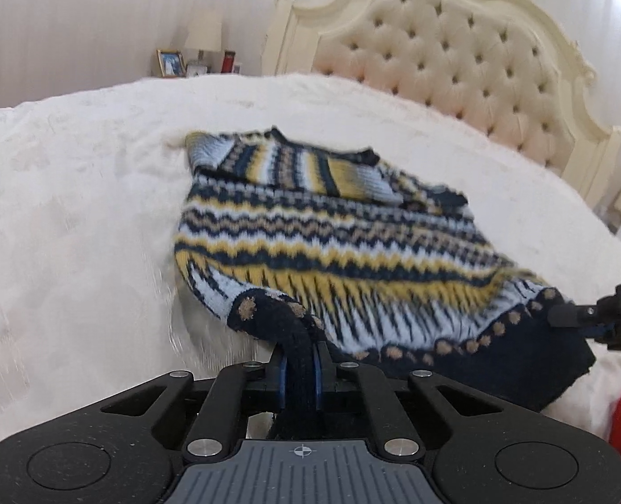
[request] Work out how far the spot at [419, 92] is from the camera's viewpoint. I need it in inches. Leave out the unit.
[reply] 49.0
[request] The spot at [89, 317]: more than 11 inches from the lens or not? Write 1 for yes and 0 for no.
[reply] 0
[request] From where this photo was taken, how far away is the spot at [528, 438] (inches)? Leave out the unit.
[reply] 2.1
[request] What is the Euclidean distance between the spot at [141, 297] and the spot at [290, 117] (inches)? Leave out the unit.
[reply] 23.3
[request] Guess how far the spot at [141, 297] is from the lens. I need it in inches. Leave out the unit.
[reply] 7.3
[request] Of the spot at [290, 117] and the spot at [352, 123], which one is farther from the camera?
[reply] spot at [352, 123]
[request] camera to the spot at [35, 297] distance pls
I need it in inches. Leave out the unit.
[reply] 6.0
[request] How far does the spot at [89, 317] sit from the spot at [35, 297] (inches)? Leave out the unit.
[reply] 1.7
